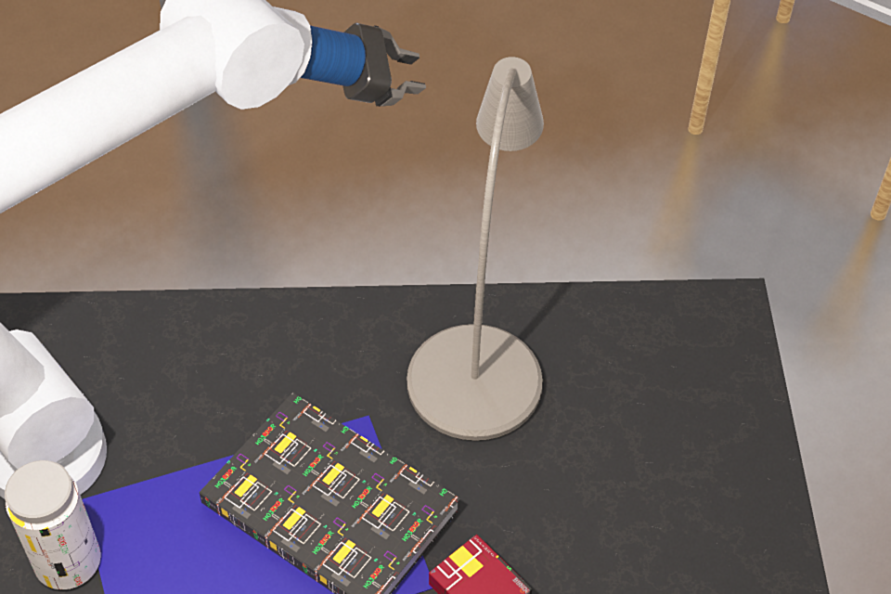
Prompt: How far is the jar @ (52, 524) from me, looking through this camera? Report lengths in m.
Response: 1.43 m

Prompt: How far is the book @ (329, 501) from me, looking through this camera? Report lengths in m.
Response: 1.57 m

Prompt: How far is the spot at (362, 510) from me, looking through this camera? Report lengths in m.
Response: 1.57 m

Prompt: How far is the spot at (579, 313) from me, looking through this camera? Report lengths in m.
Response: 1.76 m

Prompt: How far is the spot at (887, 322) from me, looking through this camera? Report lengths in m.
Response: 2.59 m

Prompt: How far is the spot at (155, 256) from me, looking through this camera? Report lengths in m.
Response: 2.66 m

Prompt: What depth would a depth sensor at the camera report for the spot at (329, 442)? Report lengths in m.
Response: 1.62 m

